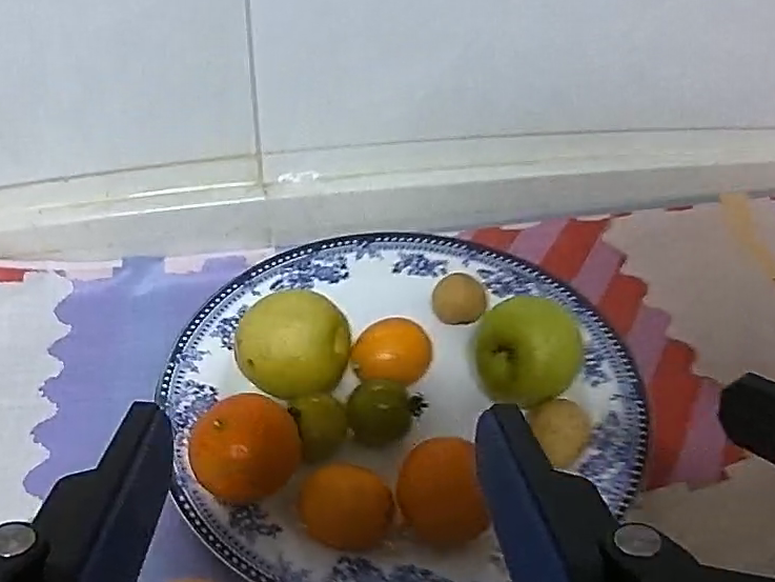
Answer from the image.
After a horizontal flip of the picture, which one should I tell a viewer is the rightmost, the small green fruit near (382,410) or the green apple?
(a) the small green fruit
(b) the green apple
a
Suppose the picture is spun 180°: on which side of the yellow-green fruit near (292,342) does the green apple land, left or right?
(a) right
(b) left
b
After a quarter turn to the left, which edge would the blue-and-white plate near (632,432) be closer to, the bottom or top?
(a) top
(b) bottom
a
